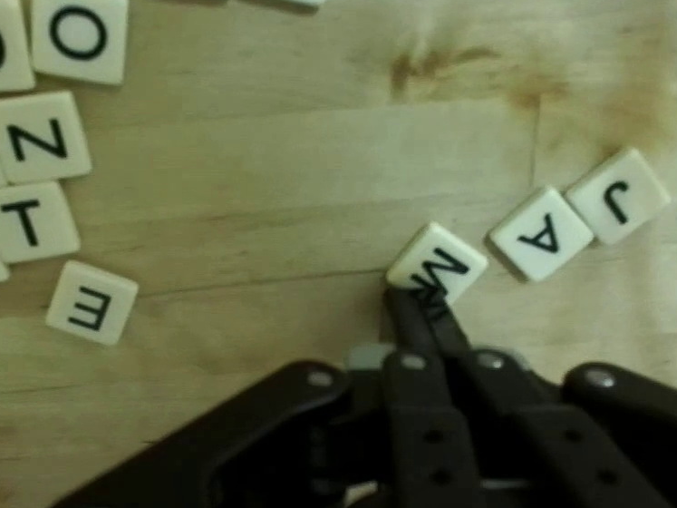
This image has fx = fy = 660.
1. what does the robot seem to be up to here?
it looks like it's moving letter tiles around on a wooden surface, maybe to spell a word.
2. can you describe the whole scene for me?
a black gripper reaches in from the bottom over a light wooden surface, with its tip at a letter tile. two more tiles sit up and to the right of it, and a group of other letter tiles is spread along the left side. the wood has some darker brown marks near the top right.
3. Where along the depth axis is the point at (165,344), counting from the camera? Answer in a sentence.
The scene depth at the point at (165,344) is 17.4 cm.
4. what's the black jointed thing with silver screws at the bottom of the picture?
a robot gripper
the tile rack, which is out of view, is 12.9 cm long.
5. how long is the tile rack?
the tile rack is 12.9 cm long.
